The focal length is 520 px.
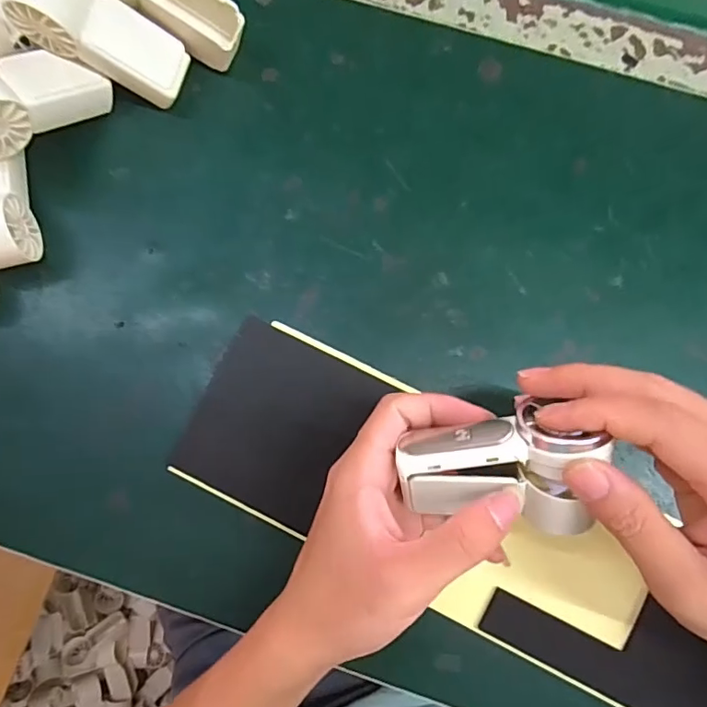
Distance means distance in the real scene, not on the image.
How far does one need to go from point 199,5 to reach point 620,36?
0.27 metres

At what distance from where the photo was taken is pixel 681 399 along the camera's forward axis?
209 millimetres

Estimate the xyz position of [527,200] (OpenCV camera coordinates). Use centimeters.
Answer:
(10.8, -9.4, 33.7)

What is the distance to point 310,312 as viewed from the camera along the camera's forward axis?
1.059ft

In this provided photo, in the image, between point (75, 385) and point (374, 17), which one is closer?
point (75, 385)

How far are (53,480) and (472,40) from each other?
1.262 ft

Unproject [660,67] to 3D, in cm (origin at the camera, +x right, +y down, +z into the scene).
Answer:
(19.7, -18.2, 35.7)

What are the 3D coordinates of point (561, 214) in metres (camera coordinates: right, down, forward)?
(0.128, -0.085, 0.335)

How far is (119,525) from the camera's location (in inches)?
11.70

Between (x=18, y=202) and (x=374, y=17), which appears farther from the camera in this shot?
(x=374, y=17)

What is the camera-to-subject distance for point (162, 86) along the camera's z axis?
1.065 feet

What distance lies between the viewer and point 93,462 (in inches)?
12.16

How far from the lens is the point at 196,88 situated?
34.9 cm

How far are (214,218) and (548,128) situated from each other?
0.714ft

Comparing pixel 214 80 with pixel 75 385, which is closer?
pixel 75 385

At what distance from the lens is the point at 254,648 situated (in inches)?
9.01

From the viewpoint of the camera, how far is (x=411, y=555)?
211 millimetres

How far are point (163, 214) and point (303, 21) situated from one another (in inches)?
6.27

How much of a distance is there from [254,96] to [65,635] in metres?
0.74

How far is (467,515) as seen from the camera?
216 millimetres

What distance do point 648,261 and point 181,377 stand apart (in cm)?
29.2
